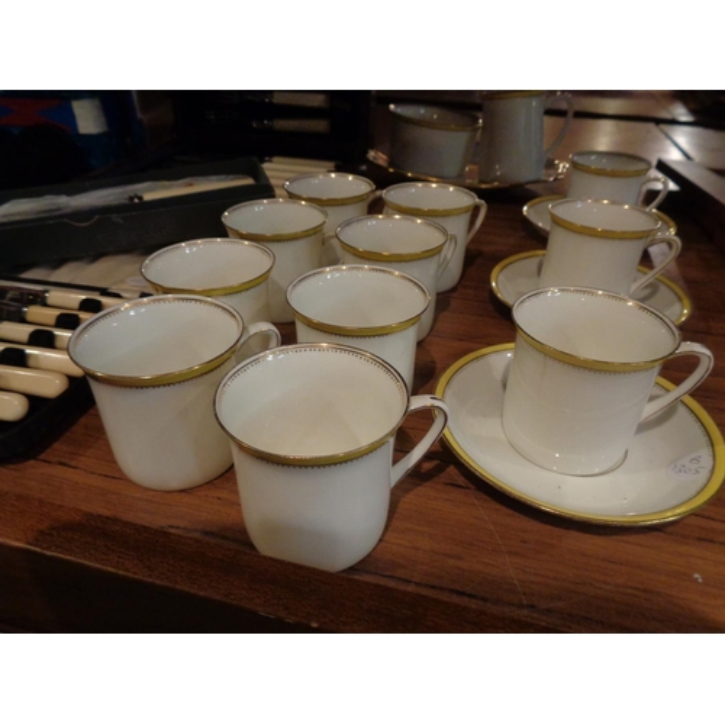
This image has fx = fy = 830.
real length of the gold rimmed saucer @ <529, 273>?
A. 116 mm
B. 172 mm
A
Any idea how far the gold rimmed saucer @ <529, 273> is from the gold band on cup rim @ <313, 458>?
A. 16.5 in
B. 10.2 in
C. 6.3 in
B
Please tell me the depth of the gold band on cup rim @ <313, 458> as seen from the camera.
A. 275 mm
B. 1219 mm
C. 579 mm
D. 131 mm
A
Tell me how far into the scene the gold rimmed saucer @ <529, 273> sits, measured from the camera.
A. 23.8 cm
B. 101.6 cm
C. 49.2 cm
C
